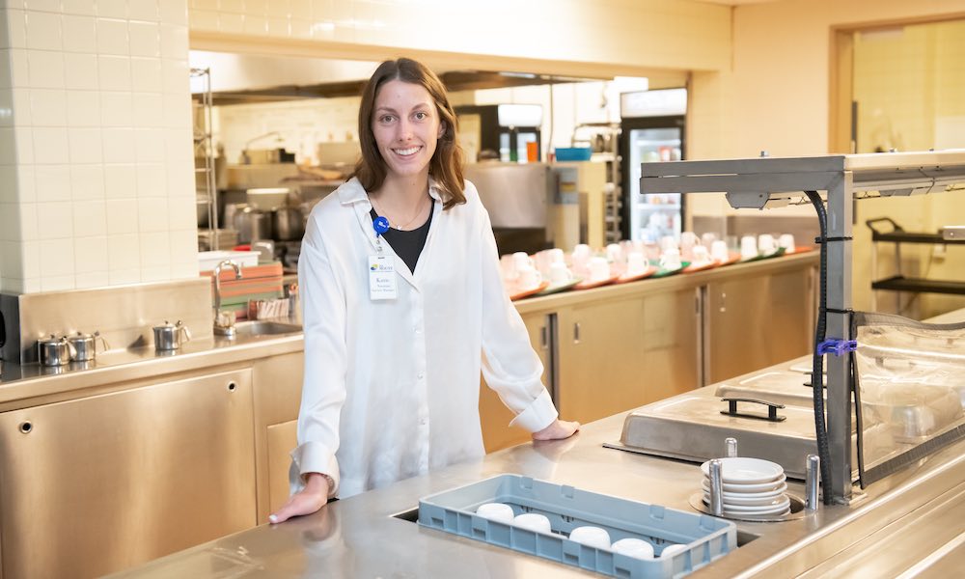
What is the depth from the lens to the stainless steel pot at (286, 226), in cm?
609.0
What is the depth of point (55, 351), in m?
3.467
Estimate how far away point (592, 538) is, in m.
1.840
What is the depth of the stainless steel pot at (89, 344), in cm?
353.7
